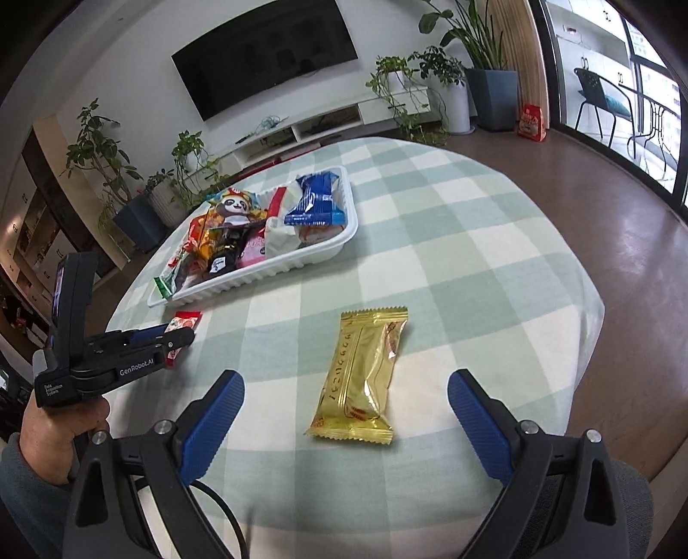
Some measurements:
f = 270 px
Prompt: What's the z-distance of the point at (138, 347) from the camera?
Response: Approximately 6.4in.

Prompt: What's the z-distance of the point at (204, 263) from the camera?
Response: Approximately 11.1in.

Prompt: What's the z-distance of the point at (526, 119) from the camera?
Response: Approximately 49.1in.

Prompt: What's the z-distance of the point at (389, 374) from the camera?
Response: Approximately 6.1in.

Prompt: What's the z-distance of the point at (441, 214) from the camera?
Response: Approximately 9.8in.

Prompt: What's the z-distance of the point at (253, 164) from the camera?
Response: Approximately 73.0in.

